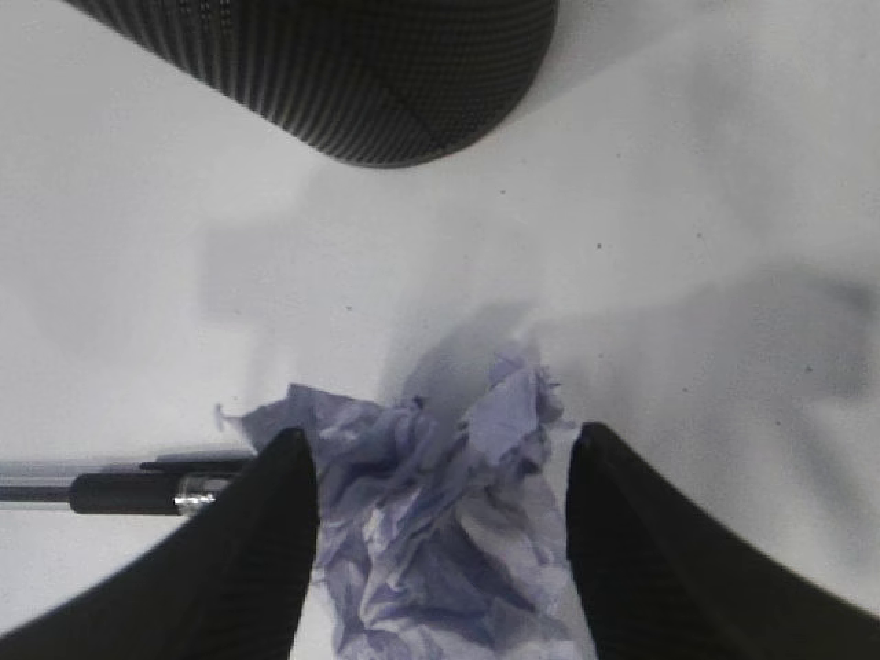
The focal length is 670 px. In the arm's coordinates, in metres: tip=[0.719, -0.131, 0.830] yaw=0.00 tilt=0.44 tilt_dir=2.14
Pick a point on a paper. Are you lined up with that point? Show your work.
Paper: pixel (440, 552)
Spot straight below the gripper: (474, 399)
Gap right in the image ~ -0.003 m
Gap up in the image ~ -0.026 m
Image right, in the arm's axes = (cos(yaw), sin(yaw)) = (cos(0.00), sin(0.00)) = (1.000, 0.000)
Image up, in the arm's axes = (-sin(yaw), cos(yaw)) = (0.000, 1.000)
Move = gap right * image right + gap up * image up = -0.003 * (1.000, 0.000) + (-0.026) * (0.000, 1.000) = (-0.003, -0.026) m
Goal = tip + move = (0.719, -0.131) + (-0.003, -0.026) = (0.716, -0.157) m
Length of the move = sqrt((-0.003)**2 + (-0.026)**2) = 0.026 m
Lined up (within 0.02 m)? 0.026 >= 0.02, so no
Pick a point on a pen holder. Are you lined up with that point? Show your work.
Pen holder: pixel (345, 70)
Spot straight below the gripper: (474, 399)
Gap right in the image ~ -0.010 m
Gap up in the image ~ 0.062 m
Image right, in the arm's axes = (cos(yaw), sin(yaw)) = (cos(0.00), sin(0.00)) = (1.000, 0.000)
Image up, in the arm's axes = (-sin(yaw), cos(yaw)) = (0.000, 1.000)
Move = gap right * image right + gap up * image up = -0.010 * (1.000, 0.000) + 0.062 * (0.000, 1.000) = (-0.010, 0.062) m
Goal = tip + move = (0.719, -0.131) + (-0.010, 0.062) = (0.709, -0.069) m
Length of the move = sqrt((-0.010)**2 + 0.062**2) = 0.063 m
Lined up (within 0.02 m)? 0.063 >= 0.02, so no
